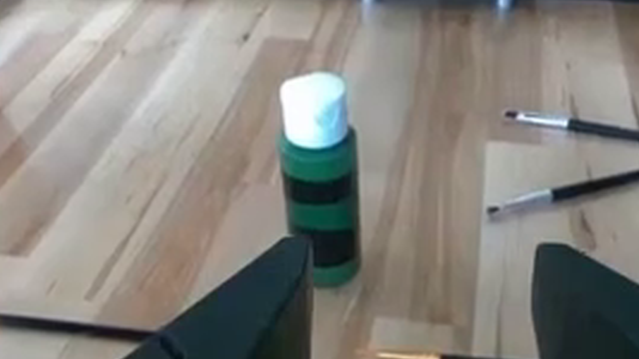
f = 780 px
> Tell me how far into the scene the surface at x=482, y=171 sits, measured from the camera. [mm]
~427 mm.
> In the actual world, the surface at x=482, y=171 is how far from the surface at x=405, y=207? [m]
~0.052 m.
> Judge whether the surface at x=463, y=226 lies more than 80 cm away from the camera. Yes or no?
No.
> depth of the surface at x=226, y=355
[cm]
~7.3 cm.
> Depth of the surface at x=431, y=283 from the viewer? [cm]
~36.3 cm.
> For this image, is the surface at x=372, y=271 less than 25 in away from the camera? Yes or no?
Yes.
